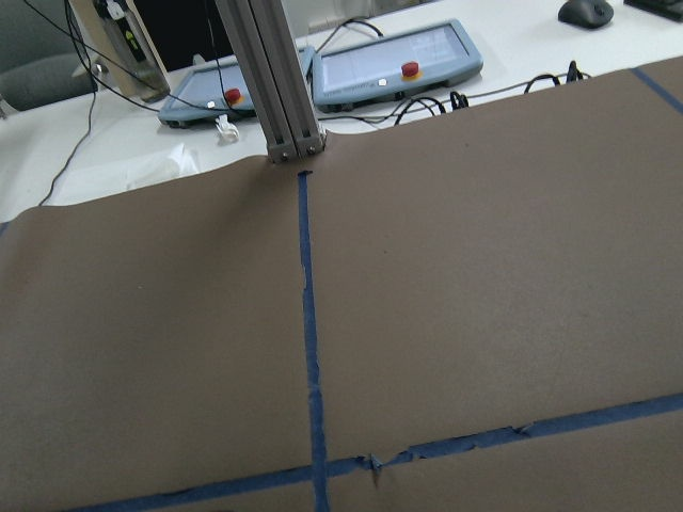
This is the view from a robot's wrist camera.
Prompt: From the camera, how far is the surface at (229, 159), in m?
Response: 0.844 m

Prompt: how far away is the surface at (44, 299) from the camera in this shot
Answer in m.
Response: 0.511 m

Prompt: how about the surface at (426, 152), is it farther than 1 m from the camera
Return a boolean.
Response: false

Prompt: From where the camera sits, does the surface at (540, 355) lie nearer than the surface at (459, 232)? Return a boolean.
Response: true

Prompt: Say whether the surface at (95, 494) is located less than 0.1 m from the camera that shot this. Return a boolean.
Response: false

